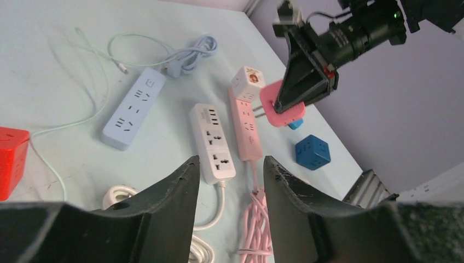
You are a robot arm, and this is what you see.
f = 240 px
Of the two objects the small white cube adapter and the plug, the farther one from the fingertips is the small white cube adapter.
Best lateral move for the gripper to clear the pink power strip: left.
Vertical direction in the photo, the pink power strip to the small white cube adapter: up.
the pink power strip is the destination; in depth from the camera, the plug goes farther
